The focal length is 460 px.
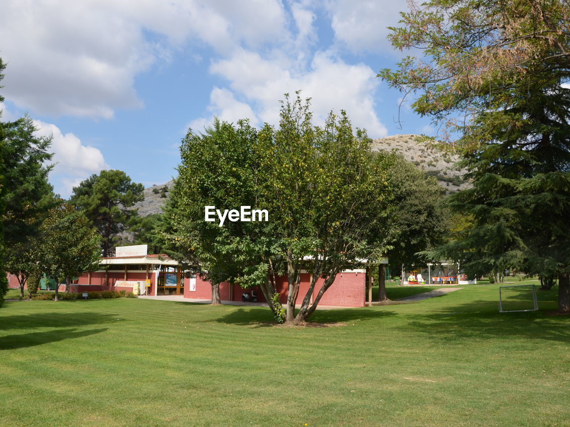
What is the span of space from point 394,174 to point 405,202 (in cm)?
193

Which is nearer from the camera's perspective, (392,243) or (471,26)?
(471,26)

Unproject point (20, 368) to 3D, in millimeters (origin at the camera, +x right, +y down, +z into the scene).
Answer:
(-5086, 2989, 8889)

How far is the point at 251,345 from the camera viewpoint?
12.4 metres

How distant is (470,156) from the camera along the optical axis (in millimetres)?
18995

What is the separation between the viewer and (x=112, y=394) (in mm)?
6890

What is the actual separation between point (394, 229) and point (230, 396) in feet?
41.5

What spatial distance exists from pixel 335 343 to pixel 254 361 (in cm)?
377

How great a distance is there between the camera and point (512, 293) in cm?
3464

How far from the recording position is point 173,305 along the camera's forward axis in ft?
97.4

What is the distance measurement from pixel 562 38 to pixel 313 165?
7945 millimetres

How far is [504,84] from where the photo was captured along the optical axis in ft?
43.6

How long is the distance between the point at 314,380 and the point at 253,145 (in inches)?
408

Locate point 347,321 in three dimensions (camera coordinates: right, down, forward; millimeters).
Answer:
(2659, 4577, 19634)

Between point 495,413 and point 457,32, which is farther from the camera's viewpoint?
point 457,32

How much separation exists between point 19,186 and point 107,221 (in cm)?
5683

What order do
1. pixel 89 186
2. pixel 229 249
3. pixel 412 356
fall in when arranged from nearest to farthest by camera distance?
pixel 412 356 < pixel 229 249 < pixel 89 186

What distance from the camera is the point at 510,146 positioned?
19692 mm

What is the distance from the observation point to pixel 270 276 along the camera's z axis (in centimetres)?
2549

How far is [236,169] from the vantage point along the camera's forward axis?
15.9 meters

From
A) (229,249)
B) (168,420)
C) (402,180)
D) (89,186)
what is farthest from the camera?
(89,186)

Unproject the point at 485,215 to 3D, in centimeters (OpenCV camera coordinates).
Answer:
(844, 10, 1945)

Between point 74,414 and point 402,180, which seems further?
point 402,180
